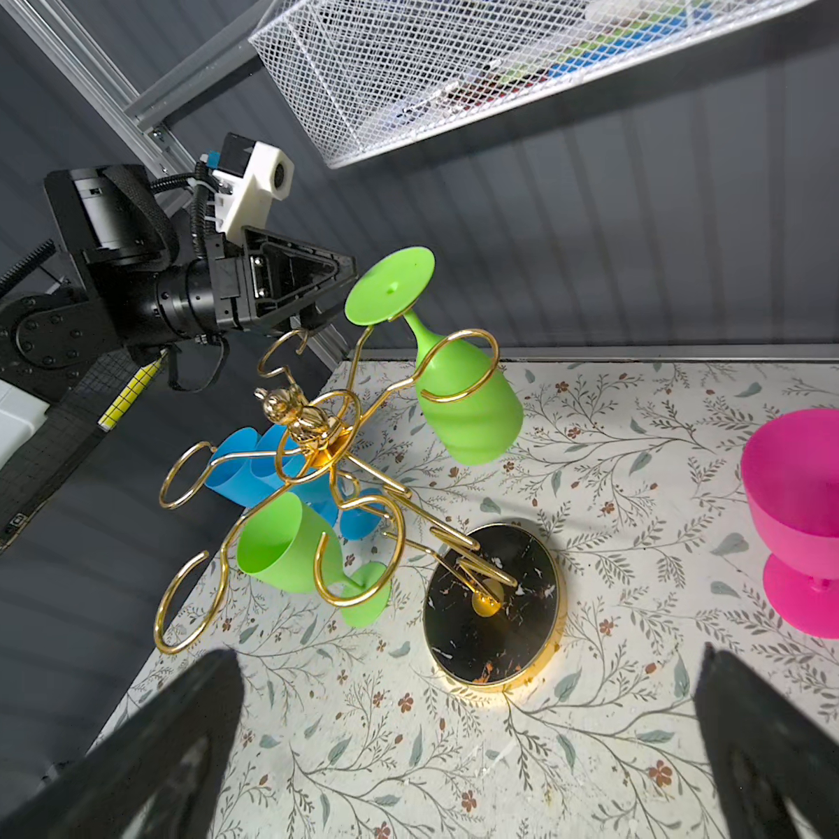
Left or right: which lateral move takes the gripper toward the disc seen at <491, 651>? right
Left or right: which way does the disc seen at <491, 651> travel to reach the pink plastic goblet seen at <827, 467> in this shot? right
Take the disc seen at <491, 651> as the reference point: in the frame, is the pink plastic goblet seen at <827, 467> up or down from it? up
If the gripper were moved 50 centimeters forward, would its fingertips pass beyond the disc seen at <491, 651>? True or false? true
